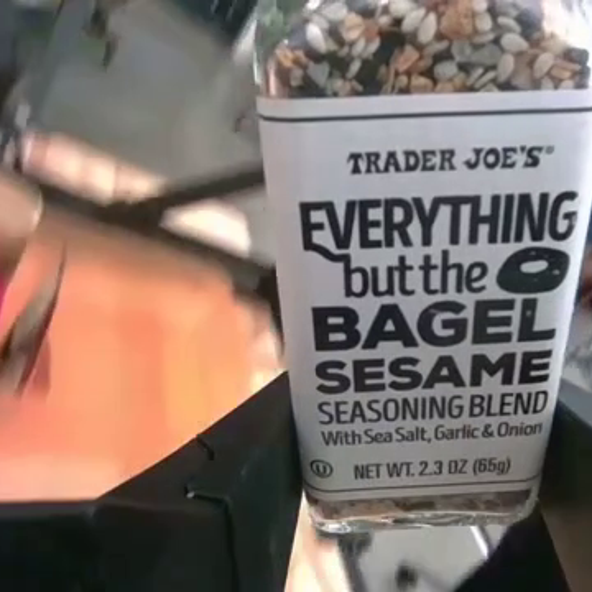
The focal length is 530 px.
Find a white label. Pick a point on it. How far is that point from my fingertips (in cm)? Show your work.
Where the fingertips would meet: pixel (421, 394), depth ≈ 11.0 cm
White label: pixel (436, 247), depth ≈ 7.1 cm
Ahead = object depth − fingertip depth = 7.1 − 11.0 = -3.9 cm
Right of the fingertips ≈ -0.1 cm
Down from the fingertips ≈ -2.6 cm
Total distance = √(ahead² + right² + down²) = √((-3.9)² + (-0.1)² + (-2.6)²) = 4.7 cm
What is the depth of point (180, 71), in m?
3.652
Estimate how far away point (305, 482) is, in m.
0.090
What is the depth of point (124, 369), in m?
0.446
